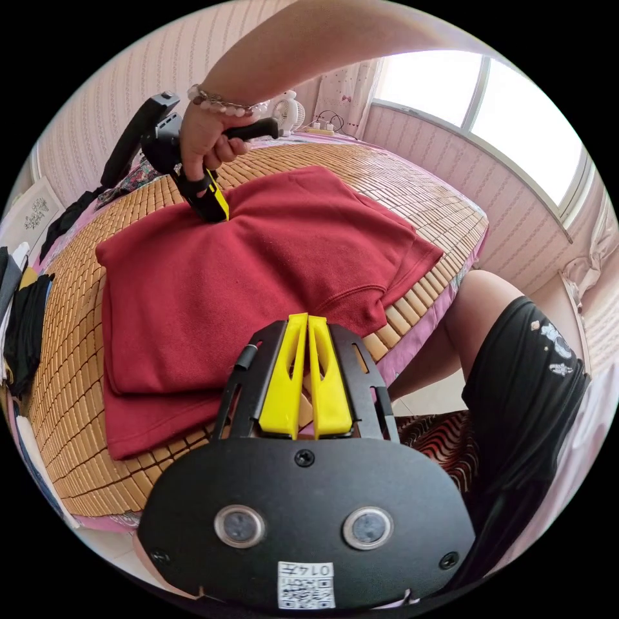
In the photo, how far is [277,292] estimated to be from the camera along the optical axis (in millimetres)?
178

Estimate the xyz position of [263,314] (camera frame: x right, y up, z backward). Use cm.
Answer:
(-4.5, 0.1, -16.4)

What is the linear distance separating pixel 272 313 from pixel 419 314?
0.18 meters

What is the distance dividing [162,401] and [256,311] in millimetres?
127

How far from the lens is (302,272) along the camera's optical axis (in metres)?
0.18

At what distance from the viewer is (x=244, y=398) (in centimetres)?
6.7

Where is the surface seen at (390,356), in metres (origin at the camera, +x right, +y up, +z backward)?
(0.091, -0.047, -0.195)

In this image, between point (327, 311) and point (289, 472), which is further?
point (327, 311)

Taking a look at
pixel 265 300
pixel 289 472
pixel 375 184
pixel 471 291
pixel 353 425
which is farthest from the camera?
pixel 375 184

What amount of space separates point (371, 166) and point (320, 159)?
19.5cm

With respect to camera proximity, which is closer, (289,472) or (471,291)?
(289,472)

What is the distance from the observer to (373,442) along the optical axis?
49mm

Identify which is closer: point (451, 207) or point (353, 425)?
point (353, 425)

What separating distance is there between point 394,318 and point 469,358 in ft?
0.63

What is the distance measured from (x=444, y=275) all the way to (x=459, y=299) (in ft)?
0.26

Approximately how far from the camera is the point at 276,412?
65mm

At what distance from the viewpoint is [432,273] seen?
0.834 feet

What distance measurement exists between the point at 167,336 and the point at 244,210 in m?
0.18

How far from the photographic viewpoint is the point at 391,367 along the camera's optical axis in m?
0.20

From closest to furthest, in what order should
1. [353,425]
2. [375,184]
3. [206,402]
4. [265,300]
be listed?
[353,425]
[206,402]
[265,300]
[375,184]

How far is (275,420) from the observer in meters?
0.06

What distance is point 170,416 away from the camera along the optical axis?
11.7 cm

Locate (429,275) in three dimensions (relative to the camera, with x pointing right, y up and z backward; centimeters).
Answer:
(18.8, 6.5, -25.1)
